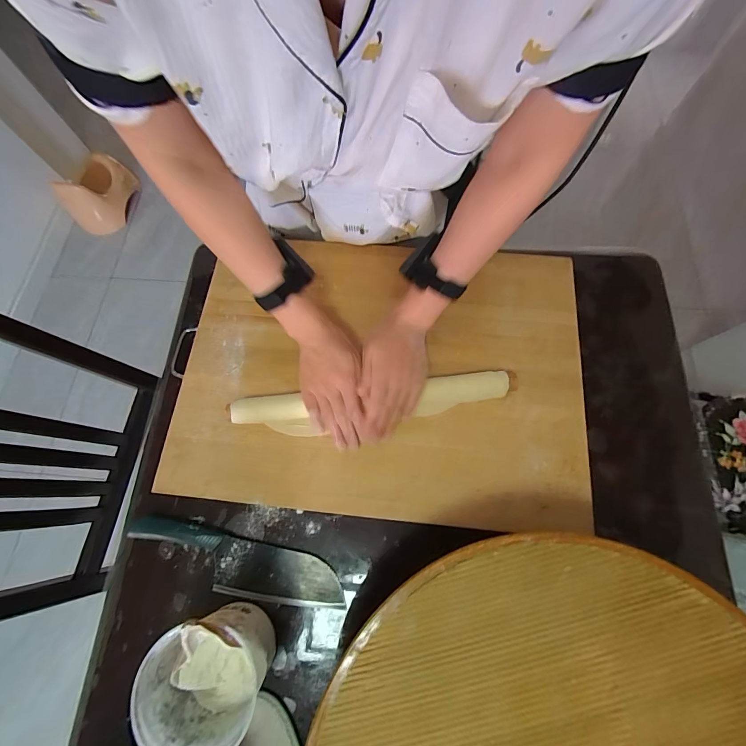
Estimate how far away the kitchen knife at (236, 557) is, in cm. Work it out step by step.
Edge pixels: (126, 535), (344, 597)
Real size parallel to the image plane ≈ 28.8 cm
Size in the image = √((344 - 126)² + (597 - 535)²) = 227 px
Focal length ≈ 350 px
Depth = focal length × real size / size in the image = 350 × 28.8 / 227 = 44.4 cm
